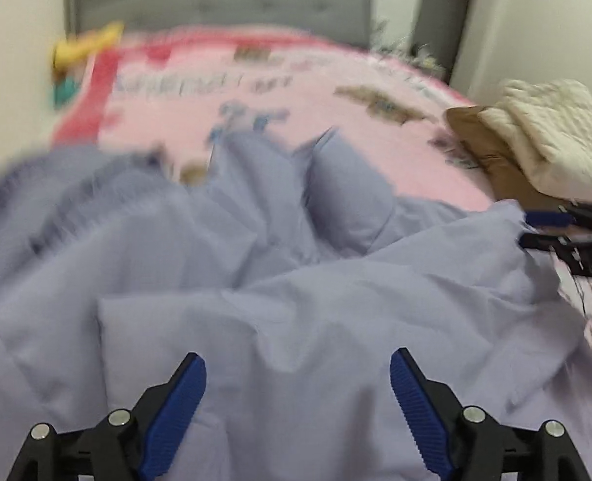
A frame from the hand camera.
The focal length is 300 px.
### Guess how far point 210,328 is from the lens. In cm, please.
14.6

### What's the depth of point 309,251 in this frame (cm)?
24.3

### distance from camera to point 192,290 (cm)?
17.7

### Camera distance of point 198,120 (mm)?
499

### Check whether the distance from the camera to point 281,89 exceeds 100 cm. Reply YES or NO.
NO

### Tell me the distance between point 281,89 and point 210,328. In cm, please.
64.4

